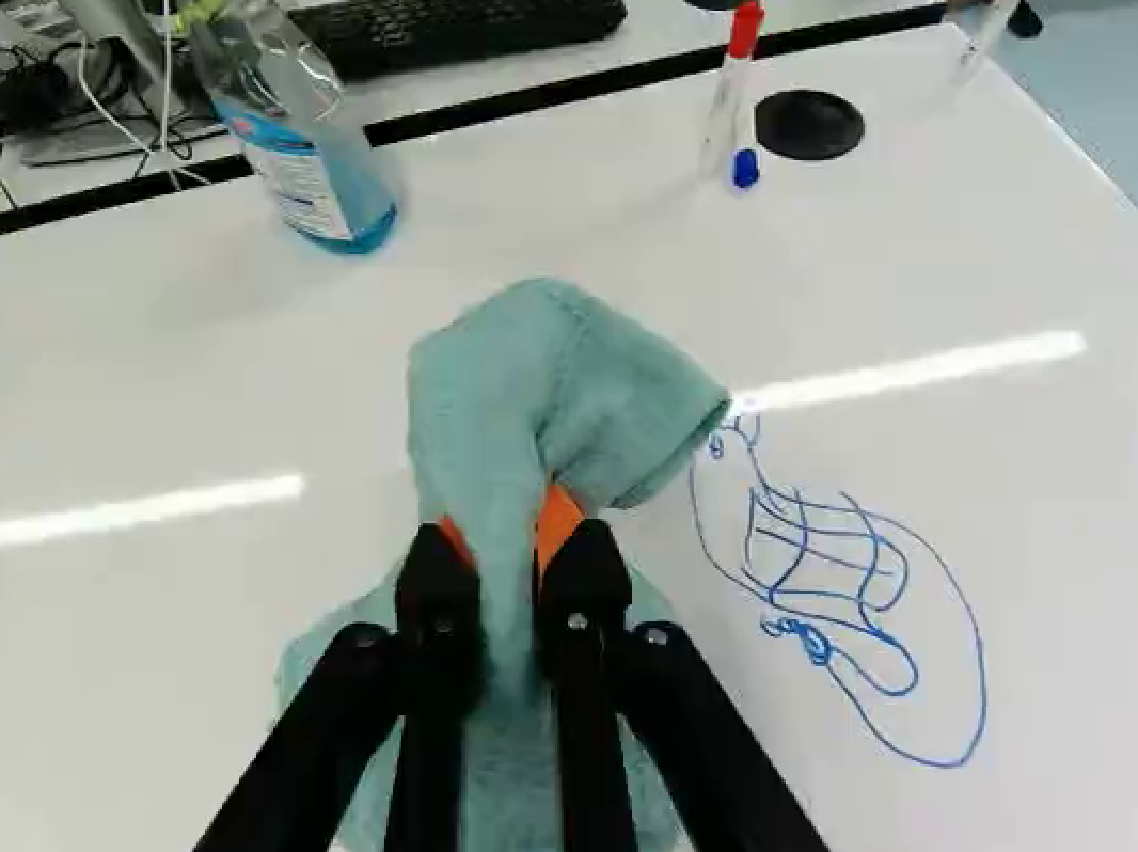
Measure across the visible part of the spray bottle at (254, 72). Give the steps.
True span ≈ 7.3 cm
Edges: (211, 98), (308, 40)
Span in pixels = √((308 − 211)² + (98 − 40)²) = 113 px
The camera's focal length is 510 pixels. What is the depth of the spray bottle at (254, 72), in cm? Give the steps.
Depth = focal length × true span / span in pixels = 510 × 7.3 / 113 = 32.9 cm
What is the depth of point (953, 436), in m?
0.30
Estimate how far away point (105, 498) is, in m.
0.35
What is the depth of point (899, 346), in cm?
33.0
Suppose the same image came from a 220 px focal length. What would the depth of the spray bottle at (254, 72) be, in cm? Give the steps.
Depth = focal length × true span / span in pixels = 220 × 7.3 / 113 = 14.2 cm
